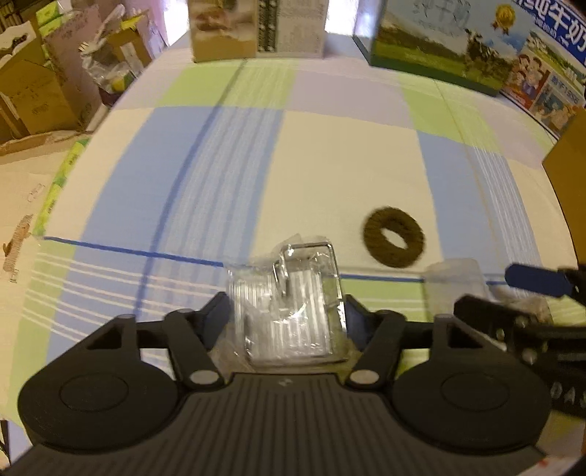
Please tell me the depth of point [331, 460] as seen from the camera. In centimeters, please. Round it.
about 4cm

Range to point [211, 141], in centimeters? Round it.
about 23cm

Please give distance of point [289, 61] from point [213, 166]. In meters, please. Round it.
about 0.21m

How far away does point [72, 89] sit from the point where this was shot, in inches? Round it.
about 23in

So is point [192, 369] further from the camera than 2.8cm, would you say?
yes

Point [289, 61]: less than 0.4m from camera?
yes

